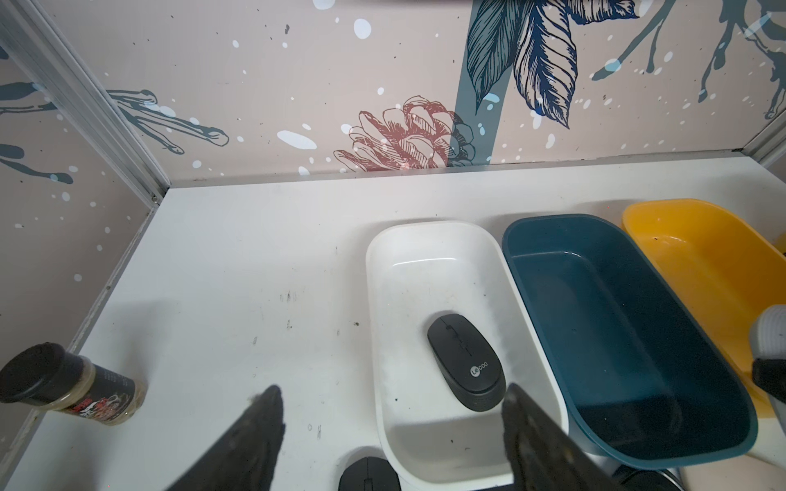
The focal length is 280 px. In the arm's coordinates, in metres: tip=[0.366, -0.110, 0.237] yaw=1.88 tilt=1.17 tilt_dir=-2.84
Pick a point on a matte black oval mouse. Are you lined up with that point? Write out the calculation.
Matte black oval mouse: pixel (468, 360)
Spot straight below the gripper: (386, 446)
Offset right in the picture ≈ 0.084 m
Offset up in the picture ≈ 0.071 m
Picture right, in the arm's axes = (cos(yaw), sin(yaw)) = (cos(1.88), sin(1.88)) = (-0.304, 0.953)
Picture up, in the arm's axes = (-sin(yaw), cos(yaw)) = (-0.953, -0.304)
Move = offset right · picture right + offset up · picture up = 0.084 · (-0.304, 0.953) + 0.071 · (-0.953, -0.304) = (-0.093, 0.058) m
Goal = tip + move = (0.366, -0.110) + (-0.093, 0.058) = (0.273, -0.052) m
Length of the move = √((-0.093)² + 0.058²) = 0.110 m
Lined up (within 0.02 m)? 0.110 ≥ 0.02, so no
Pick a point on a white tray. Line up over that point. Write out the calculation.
White tray: pixel (435, 264)
Spot straight below the gripper: (386, 446)
Offset right in the picture ≈ 0.067 m
Offset up in the picture ≈ 0.201 m
Picture right, in the arm's axes = (cos(yaw), sin(yaw)) = (cos(1.88), sin(1.88)) = (-0.304, 0.953)
Picture up, in the arm's axes = (-sin(yaw), cos(yaw)) = (-0.953, -0.304)
Move = offset right · picture right + offset up · picture up = 0.067 · (-0.304, 0.953) + 0.201 · (-0.953, -0.304) = (-0.212, 0.003) m
Goal = tip + move = (0.366, -0.110) + (-0.212, 0.003) = (0.154, -0.107) m
Length of the move = √((-0.212)² + 0.003²) = 0.212 m
Already lined up (within 0.02 m)? 0.212 ≥ 0.02, so no
